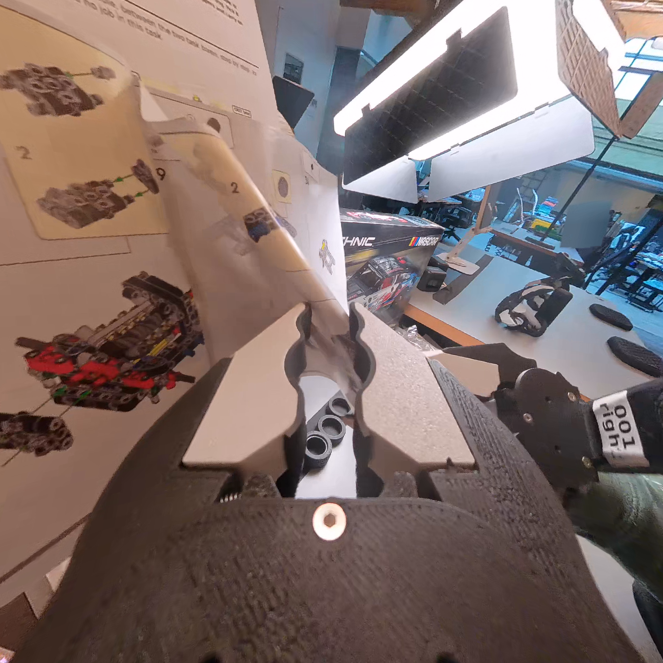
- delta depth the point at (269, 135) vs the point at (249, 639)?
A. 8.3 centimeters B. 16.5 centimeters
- B
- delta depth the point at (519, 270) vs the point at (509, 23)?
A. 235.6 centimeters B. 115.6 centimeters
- B
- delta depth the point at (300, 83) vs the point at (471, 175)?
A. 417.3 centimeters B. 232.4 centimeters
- A
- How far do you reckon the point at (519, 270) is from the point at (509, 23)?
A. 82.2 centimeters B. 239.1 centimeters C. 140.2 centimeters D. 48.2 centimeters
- C
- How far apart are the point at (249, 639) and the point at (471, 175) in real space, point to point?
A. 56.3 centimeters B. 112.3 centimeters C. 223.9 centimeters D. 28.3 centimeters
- A
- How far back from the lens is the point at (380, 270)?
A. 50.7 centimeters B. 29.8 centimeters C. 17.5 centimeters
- A
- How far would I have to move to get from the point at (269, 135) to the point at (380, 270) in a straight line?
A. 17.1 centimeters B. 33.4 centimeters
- B
